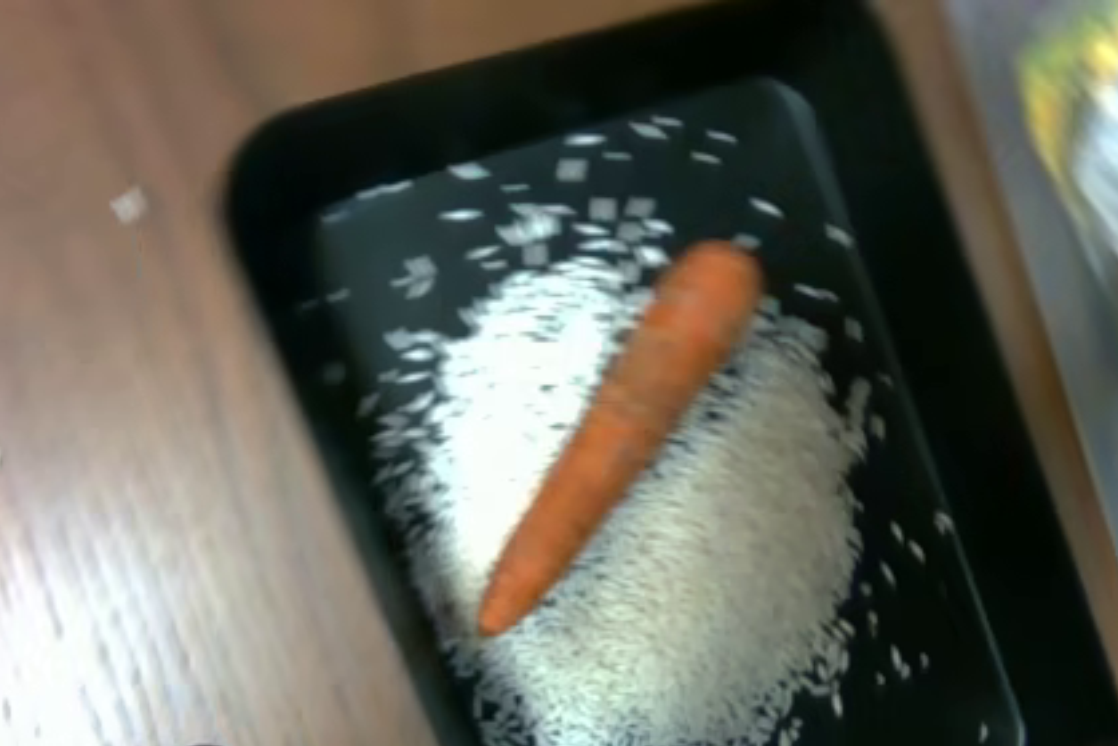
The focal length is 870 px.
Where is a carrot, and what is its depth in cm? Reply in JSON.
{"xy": [694, 319], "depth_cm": 24.0}
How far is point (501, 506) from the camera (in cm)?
25.0
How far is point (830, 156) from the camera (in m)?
0.276
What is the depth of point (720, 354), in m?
0.246
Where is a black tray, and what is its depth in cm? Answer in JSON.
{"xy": [771, 70], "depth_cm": 27.0}
